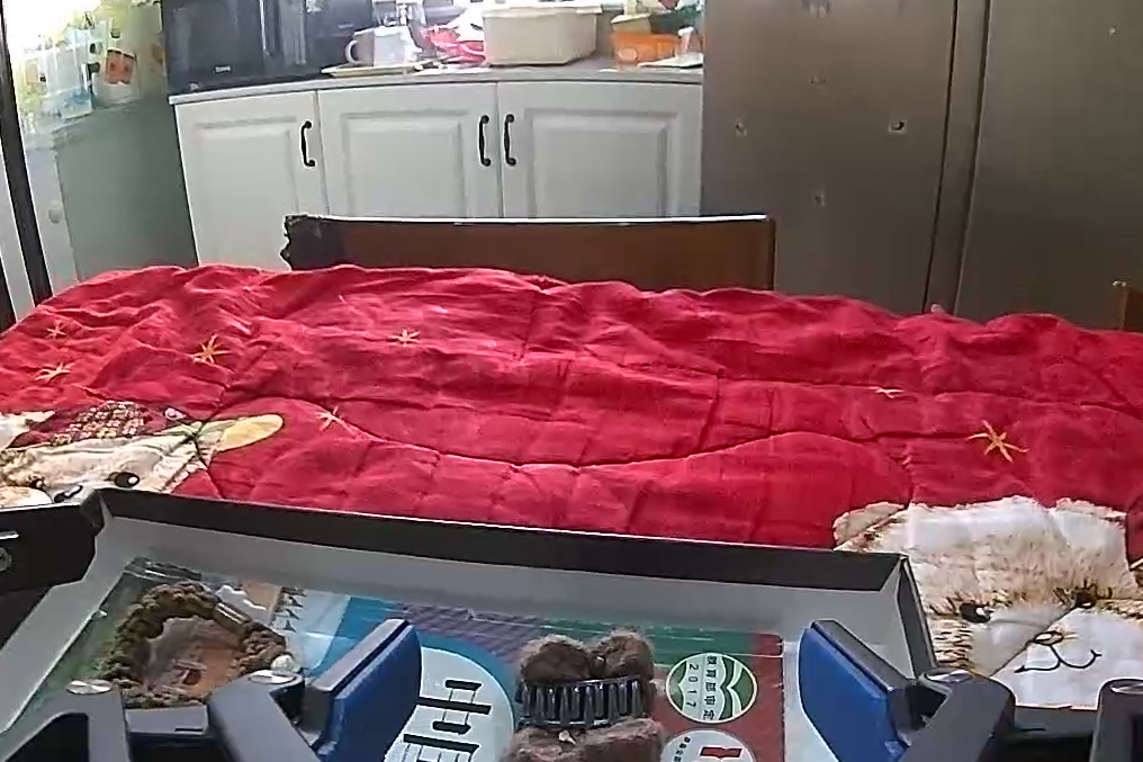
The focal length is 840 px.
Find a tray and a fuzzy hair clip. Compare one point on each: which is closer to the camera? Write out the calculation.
Tray: at (506, 536), depth ≈ 29.1 cm
Fuzzy hair clip: at (585, 722), depth ≈ 22.1 cm
Depths: 22.1 < 29.1
Answer: fuzzy hair clip
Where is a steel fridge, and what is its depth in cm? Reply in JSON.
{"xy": [973, 16], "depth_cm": 110.1}
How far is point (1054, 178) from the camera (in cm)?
119.0
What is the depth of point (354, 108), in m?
1.754
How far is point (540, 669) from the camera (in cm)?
23.5
